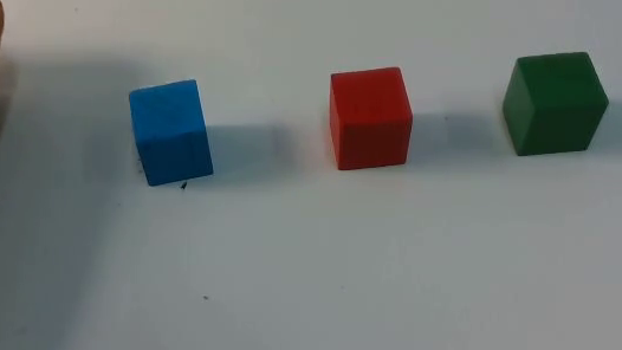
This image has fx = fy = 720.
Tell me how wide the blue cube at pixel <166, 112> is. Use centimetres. roughly 5 cm
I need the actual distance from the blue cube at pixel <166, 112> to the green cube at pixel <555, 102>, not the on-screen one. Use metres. roughly 0.25 m
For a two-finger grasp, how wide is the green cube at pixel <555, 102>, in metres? roughly 0.07 m
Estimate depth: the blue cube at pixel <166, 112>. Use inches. roughly 19 in
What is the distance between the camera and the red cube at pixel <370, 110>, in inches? roughly 19 in
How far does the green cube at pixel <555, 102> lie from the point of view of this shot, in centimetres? roughly 47 cm
